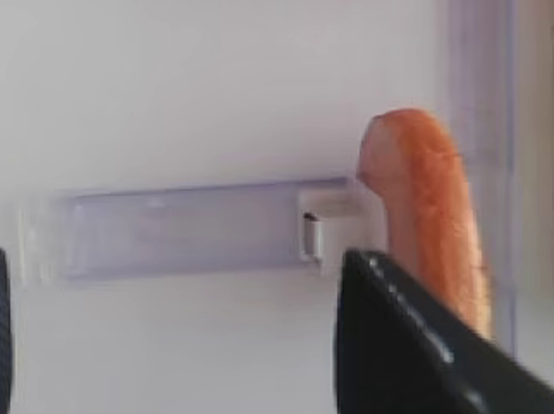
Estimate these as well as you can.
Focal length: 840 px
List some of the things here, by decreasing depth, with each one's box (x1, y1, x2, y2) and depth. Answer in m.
1. clear plastic holder: [19, 180, 387, 285], 0.320 m
2. orange oval object: [358, 110, 492, 338], 0.241 m

